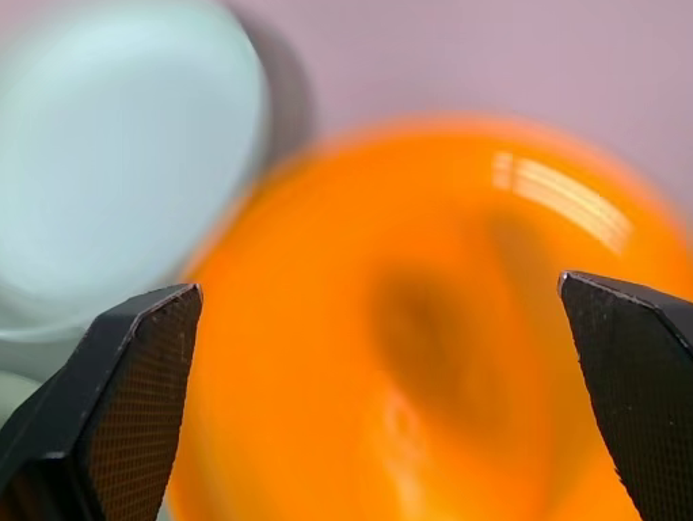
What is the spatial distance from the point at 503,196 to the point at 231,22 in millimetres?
175

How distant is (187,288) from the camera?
96mm

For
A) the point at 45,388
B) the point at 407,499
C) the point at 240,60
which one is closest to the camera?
the point at 45,388

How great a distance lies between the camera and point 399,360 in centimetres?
19.4

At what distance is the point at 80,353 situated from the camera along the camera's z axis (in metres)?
0.068

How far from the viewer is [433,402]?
0.186 metres

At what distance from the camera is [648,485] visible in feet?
0.251

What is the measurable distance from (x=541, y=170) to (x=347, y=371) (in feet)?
0.341

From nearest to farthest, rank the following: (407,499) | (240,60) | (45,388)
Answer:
(45,388) < (407,499) < (240,60)

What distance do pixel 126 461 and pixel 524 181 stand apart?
0.577ft

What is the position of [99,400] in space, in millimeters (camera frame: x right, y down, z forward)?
(-29, 17, 62)

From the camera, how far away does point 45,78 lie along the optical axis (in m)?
0.304

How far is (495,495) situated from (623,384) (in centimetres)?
10.4

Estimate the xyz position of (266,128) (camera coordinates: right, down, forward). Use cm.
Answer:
(-3.8, -6.2, 25.0)

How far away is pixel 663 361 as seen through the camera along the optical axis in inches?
2.88

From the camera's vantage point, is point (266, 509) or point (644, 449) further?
point (266, 509)

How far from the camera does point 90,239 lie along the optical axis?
25.1 cm

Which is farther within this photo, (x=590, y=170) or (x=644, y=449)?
(x=590, y=170)

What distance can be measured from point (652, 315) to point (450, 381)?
4.58 inches

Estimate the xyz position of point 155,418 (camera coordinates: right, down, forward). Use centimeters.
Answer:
(-2.7, 2.3, 7.5)

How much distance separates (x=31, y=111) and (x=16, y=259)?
0.096 m

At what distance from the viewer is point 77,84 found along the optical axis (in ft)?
0.977

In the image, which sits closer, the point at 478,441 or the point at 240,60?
the point at 478,441
